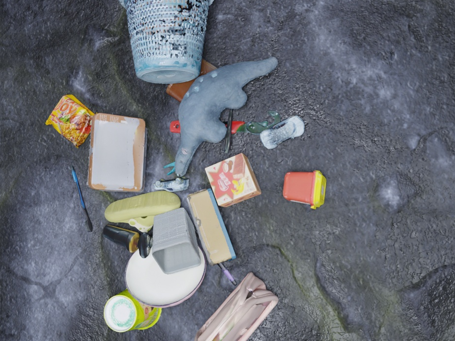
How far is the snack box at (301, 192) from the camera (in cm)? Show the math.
Endpoints: (282, 189), (325, 189)
Real span ≈ 9.4 cm
Span in the image = 325 - 282 = 43 px
Focal length ≈ 450 px
Distance = focal length · real span / span in the image = 450 · 9.4 / 43 = 98.4 cm
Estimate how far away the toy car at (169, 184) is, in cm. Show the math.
Endpoints: (153, 186), (189, 182)
Real span ≈ 9.0 cm
Span in the image = √((189 - 153)² + (186 - 182)²) = 36 px
Distance = focal length · real span / span in the image = 450 · 9.0 / 36 = 112.5 cm
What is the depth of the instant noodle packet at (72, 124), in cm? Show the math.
Endpoints: (55, 106), (90, 132)
Real span ≈ 11.8 cm
Span in the image = √((90 - 55)² + (132 - 106)²) = 44 px
Distance = focal length · real span / span in the image = 450 · 11.8 / 44 = 120.7 cm
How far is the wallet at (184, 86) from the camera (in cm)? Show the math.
Endpoints: (171, 96), (208, 61)
Real span ≈ 12.6 cm
Span in the image = √((208 - 171)² + (96 - 61)²) = 51 px
Distance = focal length · real span / span in the image = 450 · 12.6 / 51 = 111.2 cm
